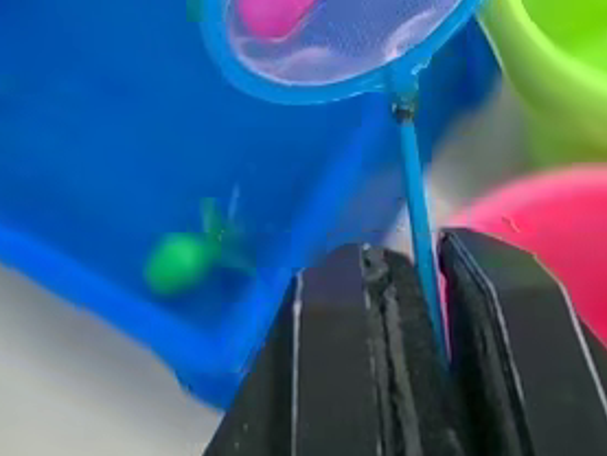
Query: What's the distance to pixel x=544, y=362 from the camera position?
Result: 6.6 centimetres
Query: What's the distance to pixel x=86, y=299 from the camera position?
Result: 24.8 centimetres
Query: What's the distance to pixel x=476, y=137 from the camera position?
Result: 30.0 centimetres
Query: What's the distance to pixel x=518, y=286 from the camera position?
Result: 7.4 centimetres
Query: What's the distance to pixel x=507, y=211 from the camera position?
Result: 20.7 centimetres
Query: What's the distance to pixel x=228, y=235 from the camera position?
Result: 30.5 centimetres
